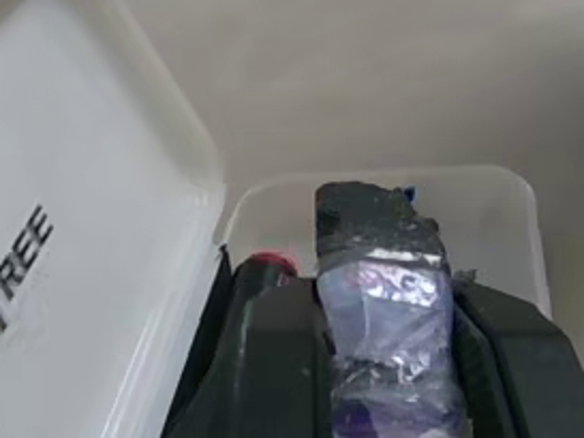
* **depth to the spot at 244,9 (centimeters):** 40.9
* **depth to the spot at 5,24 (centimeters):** 17.8
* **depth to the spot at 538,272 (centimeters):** 22.2
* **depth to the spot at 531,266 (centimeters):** 22.6
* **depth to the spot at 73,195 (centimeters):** 18.8
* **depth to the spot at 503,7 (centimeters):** 36.2
